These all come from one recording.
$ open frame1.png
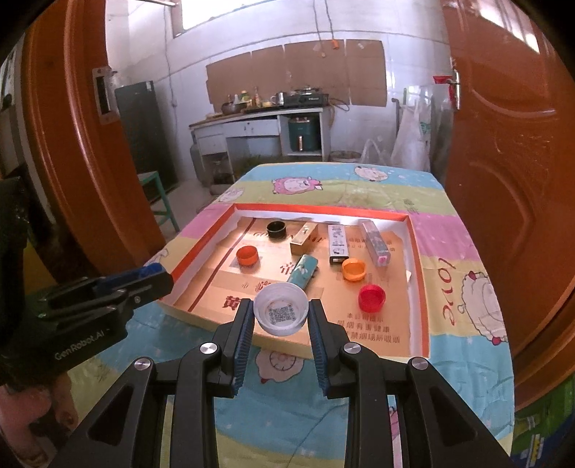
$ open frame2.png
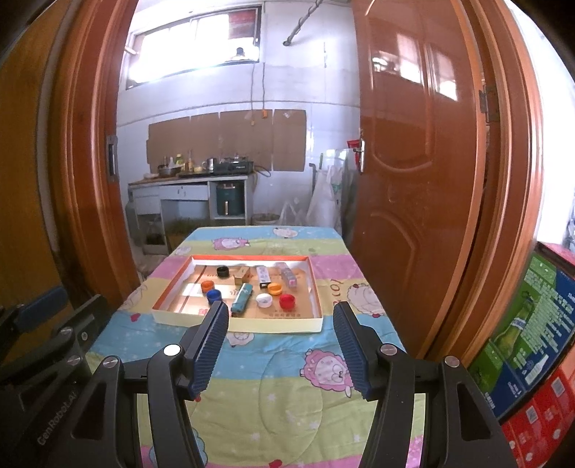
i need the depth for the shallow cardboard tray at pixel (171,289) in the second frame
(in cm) About 40.9 cm.
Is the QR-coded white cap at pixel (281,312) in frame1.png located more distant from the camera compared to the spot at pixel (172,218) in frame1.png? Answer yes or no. No.
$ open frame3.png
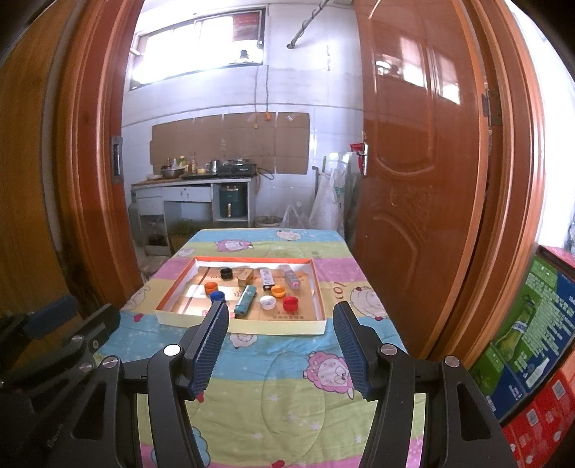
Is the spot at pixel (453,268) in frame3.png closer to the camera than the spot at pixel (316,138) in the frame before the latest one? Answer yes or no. Yes.
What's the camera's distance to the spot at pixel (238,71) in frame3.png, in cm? About 191.1 cm.
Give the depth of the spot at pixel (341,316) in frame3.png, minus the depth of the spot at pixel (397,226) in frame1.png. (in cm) -20.9 cm.
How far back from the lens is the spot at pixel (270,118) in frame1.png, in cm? About 155.7 cm.
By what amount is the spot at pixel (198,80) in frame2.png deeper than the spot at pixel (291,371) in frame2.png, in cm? About 162.4 cm.
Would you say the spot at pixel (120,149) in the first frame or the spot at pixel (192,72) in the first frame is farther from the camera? The spot at pixel (192,72) in the first frame.
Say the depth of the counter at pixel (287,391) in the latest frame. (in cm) About 23.9 cm.
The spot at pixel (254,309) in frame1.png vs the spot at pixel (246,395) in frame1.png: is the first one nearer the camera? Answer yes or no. Yes.
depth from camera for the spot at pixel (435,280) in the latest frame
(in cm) About 55.8 cm.
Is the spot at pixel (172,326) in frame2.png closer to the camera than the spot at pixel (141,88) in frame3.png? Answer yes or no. Yes.
